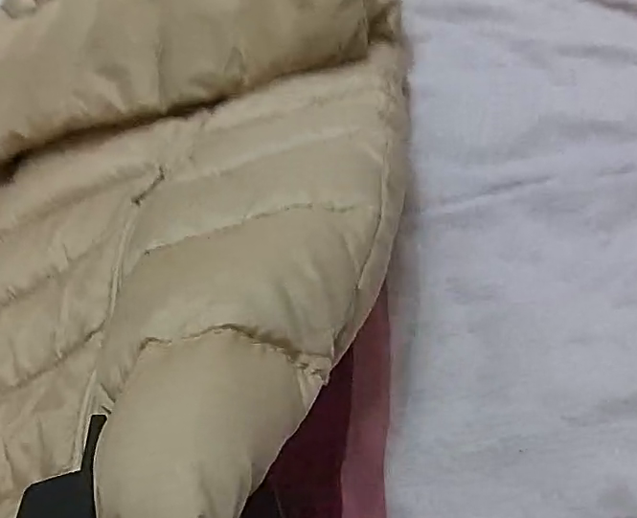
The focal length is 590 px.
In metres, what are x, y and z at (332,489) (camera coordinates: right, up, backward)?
(0.007, -0.066, -0.161)

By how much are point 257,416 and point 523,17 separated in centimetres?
26.7

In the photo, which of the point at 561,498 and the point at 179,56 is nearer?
the point at 561,498

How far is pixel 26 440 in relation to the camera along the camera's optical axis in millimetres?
156

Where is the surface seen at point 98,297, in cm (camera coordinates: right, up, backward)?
(-7.5, -1.3, -19.0)

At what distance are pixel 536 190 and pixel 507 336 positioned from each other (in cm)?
6.5

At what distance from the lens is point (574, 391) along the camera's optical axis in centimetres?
16.5

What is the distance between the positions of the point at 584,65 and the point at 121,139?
228 mm

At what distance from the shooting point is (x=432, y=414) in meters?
0.17

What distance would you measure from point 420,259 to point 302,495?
0.301 ft

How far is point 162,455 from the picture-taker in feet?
0.29

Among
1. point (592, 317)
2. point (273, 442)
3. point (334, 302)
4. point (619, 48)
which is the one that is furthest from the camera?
point (619, 48)

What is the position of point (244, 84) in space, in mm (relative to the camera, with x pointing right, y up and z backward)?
(-31, 80, -258)

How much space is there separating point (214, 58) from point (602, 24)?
0.20 metres

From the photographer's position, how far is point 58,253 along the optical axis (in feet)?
0.72

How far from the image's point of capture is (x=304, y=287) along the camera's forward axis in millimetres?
130

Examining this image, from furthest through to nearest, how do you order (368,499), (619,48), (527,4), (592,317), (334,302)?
(527,4) → (619,48) → (592,317) → (368,499) → (334,302)

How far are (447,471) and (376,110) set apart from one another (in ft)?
0.43

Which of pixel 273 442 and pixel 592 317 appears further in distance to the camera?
pixel 592 317

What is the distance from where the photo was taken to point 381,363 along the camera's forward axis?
18.6 centimetres

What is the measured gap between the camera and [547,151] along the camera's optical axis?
0.740 feet

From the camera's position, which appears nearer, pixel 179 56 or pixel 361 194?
pixel 361 194

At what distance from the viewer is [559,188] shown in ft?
0.70
